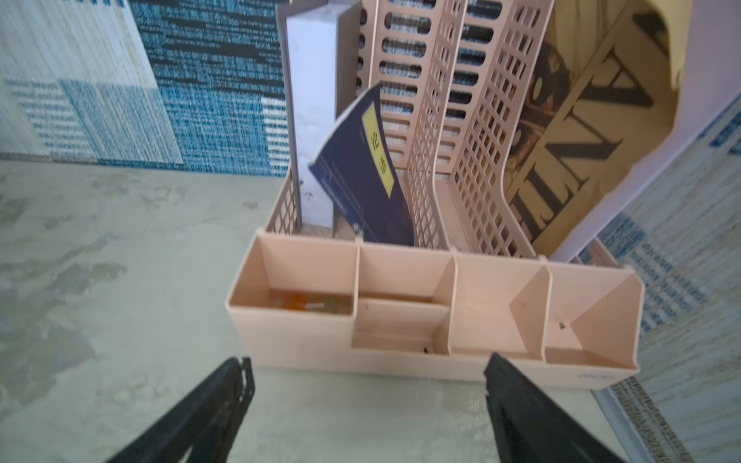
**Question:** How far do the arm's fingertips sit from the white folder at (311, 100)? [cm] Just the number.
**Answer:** 23.2

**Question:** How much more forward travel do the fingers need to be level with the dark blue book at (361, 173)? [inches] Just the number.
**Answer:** 6.7

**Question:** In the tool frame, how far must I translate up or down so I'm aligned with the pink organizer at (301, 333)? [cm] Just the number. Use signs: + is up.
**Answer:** -5.5

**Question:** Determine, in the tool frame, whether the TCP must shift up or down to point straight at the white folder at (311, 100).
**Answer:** up

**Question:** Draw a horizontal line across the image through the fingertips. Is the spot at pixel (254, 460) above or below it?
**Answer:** below

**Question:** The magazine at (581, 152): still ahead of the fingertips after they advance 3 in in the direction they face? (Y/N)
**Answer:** Y

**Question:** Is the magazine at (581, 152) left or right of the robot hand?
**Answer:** right

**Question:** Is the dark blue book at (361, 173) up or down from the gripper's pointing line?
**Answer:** up

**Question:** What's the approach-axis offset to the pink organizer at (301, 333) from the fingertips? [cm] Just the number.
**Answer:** 7.1

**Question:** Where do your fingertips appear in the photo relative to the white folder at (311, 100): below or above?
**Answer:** below

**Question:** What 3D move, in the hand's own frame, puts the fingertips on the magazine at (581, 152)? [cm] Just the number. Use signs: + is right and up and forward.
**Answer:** (17.6, 4.5, 15.8)

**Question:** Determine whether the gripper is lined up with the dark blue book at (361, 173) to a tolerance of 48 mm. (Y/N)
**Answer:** Y

